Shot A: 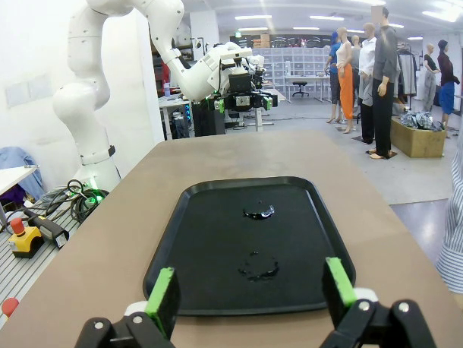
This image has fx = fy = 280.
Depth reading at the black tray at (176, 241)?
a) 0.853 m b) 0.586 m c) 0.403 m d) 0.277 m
c)
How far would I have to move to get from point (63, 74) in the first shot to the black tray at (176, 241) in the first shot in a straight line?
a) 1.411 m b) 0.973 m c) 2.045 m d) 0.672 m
c)
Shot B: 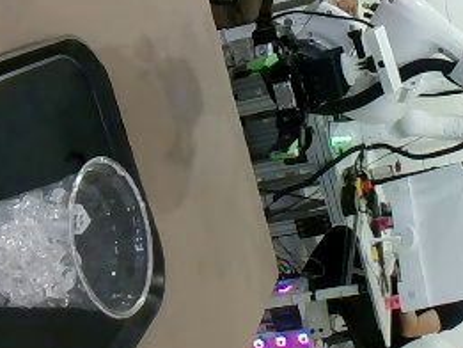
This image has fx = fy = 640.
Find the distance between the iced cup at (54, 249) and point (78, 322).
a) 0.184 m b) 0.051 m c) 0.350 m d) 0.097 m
a)
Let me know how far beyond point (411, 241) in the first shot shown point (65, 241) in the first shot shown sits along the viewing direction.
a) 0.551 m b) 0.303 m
b)
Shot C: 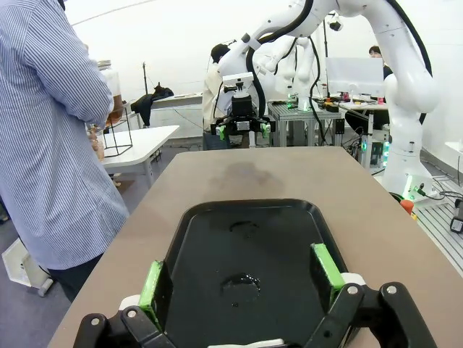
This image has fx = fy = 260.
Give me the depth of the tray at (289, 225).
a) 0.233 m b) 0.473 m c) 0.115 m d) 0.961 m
b)
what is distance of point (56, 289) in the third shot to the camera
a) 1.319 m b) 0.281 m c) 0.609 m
a)
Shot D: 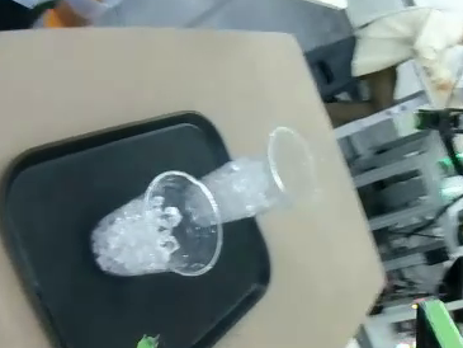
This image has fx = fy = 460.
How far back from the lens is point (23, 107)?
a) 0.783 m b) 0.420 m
b)
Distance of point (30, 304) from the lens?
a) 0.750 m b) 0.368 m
b)
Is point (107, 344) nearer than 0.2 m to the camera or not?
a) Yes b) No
b)
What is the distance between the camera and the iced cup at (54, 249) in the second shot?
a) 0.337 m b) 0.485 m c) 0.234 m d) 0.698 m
a)
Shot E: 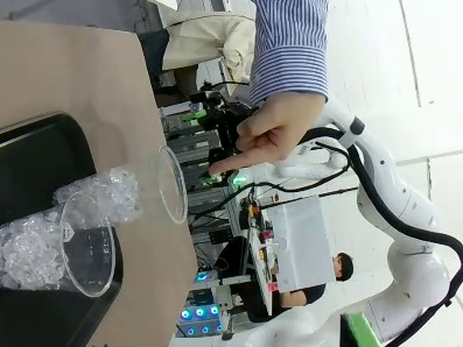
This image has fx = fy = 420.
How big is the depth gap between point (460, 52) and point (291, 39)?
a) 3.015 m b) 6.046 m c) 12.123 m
a)
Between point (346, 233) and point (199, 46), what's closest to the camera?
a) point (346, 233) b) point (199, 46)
b)
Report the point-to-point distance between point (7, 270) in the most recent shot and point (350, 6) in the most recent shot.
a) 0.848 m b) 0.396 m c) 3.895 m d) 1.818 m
c)
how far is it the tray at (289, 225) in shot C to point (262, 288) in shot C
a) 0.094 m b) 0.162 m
b)
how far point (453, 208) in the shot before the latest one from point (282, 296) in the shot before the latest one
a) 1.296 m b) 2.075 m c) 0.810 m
b)
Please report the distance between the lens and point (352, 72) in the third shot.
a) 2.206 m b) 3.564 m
a)
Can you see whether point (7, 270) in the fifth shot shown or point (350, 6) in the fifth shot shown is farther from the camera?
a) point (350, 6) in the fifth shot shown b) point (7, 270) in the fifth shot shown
a)
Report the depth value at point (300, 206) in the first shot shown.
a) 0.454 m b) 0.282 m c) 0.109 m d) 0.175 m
a)
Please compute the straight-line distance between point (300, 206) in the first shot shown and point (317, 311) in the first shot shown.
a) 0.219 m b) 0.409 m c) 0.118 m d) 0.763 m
a)
